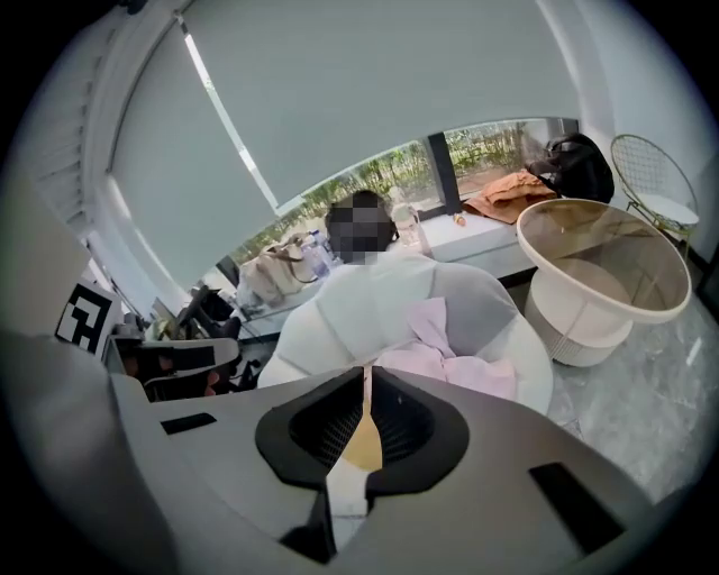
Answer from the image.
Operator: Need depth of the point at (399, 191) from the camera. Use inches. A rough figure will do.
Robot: The point at (399, 191) sits about 37 inches away.
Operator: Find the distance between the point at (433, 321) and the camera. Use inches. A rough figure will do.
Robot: The depth is 19 inches.
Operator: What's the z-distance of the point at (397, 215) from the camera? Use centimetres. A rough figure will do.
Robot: I'd say 64 centimetres.
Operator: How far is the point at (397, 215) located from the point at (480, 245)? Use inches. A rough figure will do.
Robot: The distance is about 14 inches.
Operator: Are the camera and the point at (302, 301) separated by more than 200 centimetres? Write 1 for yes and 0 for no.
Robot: 0
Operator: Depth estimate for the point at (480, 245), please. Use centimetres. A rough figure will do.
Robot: 62 centimetres or so.
